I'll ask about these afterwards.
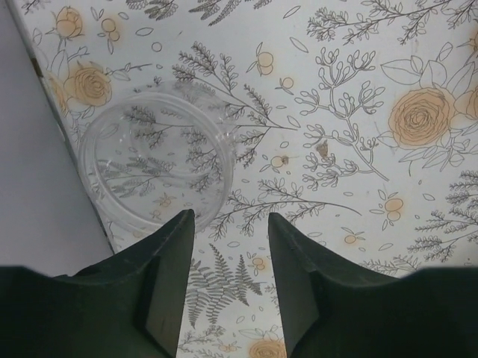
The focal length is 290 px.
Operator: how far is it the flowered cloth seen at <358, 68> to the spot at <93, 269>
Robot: 0.180 m
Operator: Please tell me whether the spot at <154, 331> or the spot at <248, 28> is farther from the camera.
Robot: the spot at <248, 28>
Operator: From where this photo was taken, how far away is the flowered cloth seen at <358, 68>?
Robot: 0.180 m
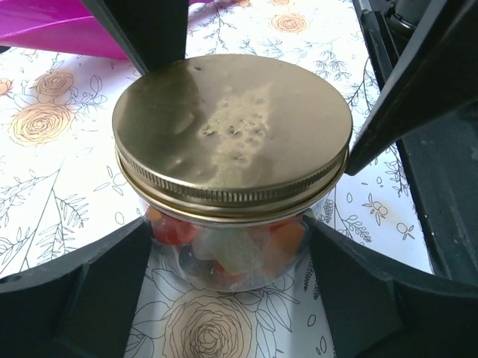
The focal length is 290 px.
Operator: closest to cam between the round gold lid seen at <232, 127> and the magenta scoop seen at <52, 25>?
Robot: the round gold lid
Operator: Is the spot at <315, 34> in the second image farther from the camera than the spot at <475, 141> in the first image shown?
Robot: yes
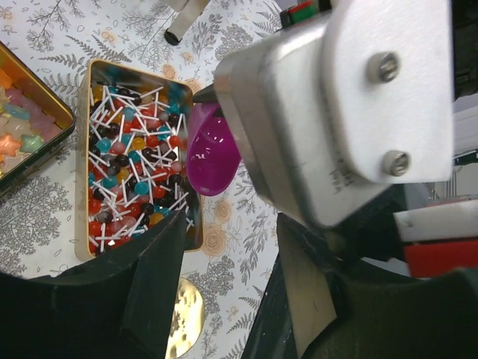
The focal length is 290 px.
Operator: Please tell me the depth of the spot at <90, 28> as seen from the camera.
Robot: 0.334 m
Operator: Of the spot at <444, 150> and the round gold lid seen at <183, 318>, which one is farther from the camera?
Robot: the round gold lid seen at <183, 318>
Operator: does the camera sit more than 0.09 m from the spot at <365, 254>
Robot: no
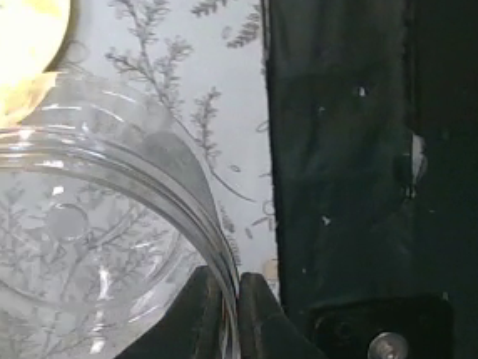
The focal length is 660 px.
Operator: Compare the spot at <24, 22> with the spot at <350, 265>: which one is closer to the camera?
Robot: the spot at <24, 22>
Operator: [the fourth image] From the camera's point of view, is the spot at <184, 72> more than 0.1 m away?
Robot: yes
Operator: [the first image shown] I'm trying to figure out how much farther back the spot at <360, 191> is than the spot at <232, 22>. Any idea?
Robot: 0.041 m
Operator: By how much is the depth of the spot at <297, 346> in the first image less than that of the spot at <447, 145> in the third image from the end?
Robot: 0.096 m
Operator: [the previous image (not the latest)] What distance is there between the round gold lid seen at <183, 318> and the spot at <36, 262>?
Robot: 0.154 m
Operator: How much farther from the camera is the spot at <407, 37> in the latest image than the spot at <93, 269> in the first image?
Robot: 0.214 m
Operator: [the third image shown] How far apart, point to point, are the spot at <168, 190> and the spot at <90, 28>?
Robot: 0.208 m
